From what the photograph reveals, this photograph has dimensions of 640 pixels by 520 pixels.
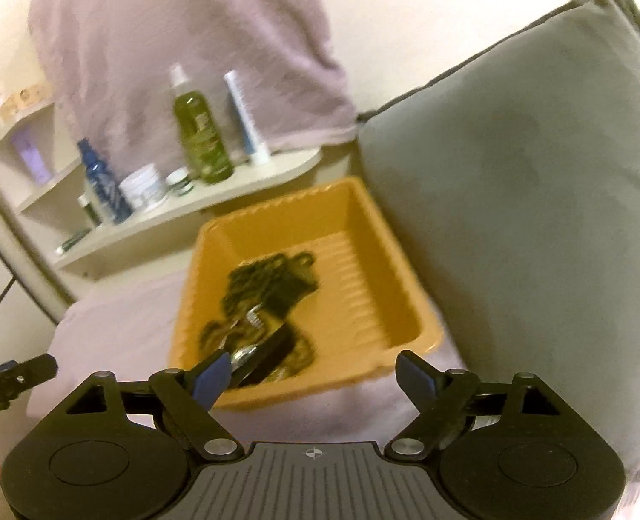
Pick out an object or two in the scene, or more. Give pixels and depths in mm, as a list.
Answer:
- grey cushion [527,196]: 178 mm

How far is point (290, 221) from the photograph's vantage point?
1.292 feet

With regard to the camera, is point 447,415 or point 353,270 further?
point 353,270

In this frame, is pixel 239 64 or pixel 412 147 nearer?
pixel 412 147

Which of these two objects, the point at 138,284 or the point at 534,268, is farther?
the point at 138,284

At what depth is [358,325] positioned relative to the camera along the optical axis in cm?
29.8

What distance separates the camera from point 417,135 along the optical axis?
26.7cm

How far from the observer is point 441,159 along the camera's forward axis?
9.52 inches

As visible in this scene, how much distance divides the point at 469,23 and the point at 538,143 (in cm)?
36.3

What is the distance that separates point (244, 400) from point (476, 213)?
8.51 inches

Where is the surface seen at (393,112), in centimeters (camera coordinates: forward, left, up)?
(31.5, -8.0, 16.0)

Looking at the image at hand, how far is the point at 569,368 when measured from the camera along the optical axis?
0.546 feet

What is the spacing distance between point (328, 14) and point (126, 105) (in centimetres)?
31.1

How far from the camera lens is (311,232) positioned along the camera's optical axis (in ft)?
1.32

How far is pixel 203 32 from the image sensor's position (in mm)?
317

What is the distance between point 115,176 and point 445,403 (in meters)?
0.52

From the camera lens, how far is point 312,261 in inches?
14.69

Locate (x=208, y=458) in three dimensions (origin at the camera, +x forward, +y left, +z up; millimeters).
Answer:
(49, 21, -37)
